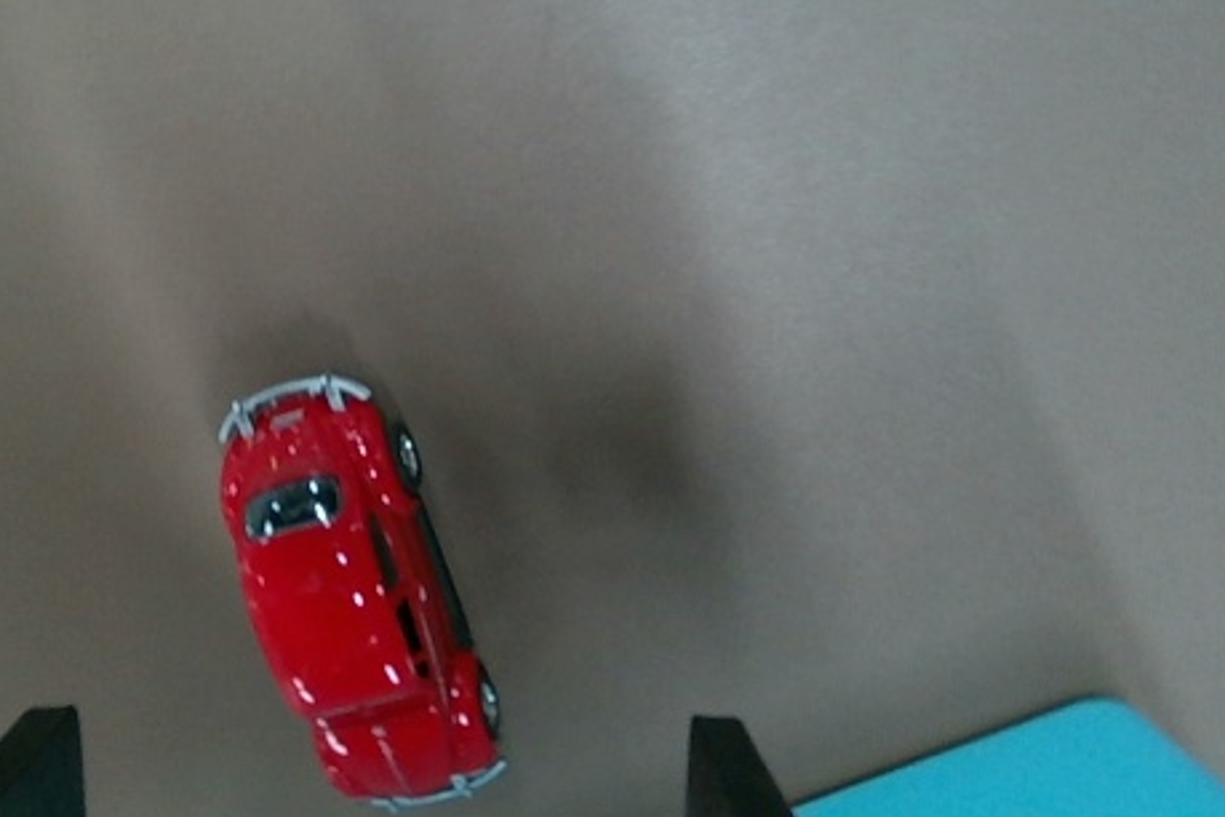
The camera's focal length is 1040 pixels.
Can u tell how long the toy is
Answer:
106 mm
Tell me the distance from the camera to the toy.
Answer:
226 mm
the toy, width
Answer:
46 mm
